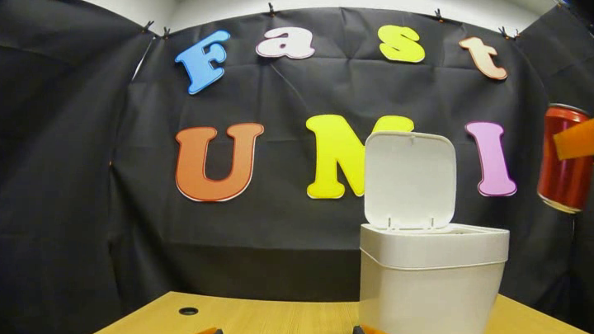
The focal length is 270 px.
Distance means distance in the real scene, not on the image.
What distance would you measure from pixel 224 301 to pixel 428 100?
3.282 feet

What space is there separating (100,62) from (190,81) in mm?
394

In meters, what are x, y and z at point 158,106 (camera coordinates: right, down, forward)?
(-0.497, -0.281, 0.866)

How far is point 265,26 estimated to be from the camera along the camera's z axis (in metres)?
0.981

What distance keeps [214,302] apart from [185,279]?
158mm

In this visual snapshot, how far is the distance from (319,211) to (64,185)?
0.797 m

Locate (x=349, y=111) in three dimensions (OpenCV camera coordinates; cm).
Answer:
(16.3, -20.5, 81.5)

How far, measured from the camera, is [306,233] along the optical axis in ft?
2.289

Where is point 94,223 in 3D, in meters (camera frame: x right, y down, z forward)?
(-0.669, 0.167, 0.667)

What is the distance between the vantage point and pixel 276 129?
0.817m

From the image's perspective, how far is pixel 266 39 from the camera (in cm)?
94.9

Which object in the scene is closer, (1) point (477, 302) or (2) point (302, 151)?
(1) point (477, 302)

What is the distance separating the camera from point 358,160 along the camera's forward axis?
0.763 meters

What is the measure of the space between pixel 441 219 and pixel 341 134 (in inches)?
17.51

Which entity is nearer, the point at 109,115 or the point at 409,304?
the point at 409,304

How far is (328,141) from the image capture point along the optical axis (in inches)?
30.92

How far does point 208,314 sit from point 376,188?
0.505 m

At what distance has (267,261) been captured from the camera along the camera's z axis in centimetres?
68.1

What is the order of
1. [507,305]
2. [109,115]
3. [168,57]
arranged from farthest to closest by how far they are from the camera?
1. [168,57]
2. [109,115]
3. [507,305]

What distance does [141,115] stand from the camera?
845 mm

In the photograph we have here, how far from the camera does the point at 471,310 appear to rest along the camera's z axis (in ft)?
0.762

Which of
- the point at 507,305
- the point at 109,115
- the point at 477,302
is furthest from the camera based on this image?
the point at 109,115

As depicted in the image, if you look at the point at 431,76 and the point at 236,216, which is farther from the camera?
the point at 431,76
